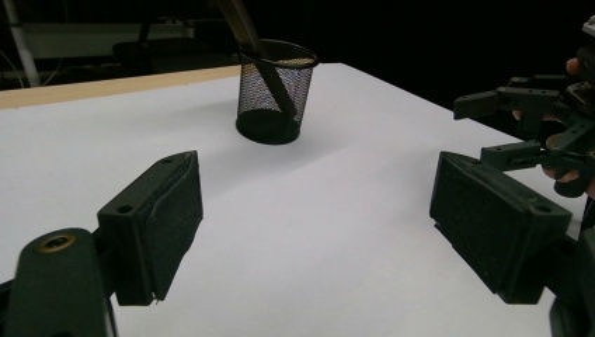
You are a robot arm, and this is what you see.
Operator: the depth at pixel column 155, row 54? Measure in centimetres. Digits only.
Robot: 111.7
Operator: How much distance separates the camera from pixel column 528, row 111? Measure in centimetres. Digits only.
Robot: 28.6
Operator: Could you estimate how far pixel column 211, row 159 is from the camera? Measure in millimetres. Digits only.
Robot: 320
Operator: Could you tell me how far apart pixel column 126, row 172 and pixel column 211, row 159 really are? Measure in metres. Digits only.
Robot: 0.079
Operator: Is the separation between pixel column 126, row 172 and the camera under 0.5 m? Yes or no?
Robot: Yes
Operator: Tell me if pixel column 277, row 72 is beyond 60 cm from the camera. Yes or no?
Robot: No
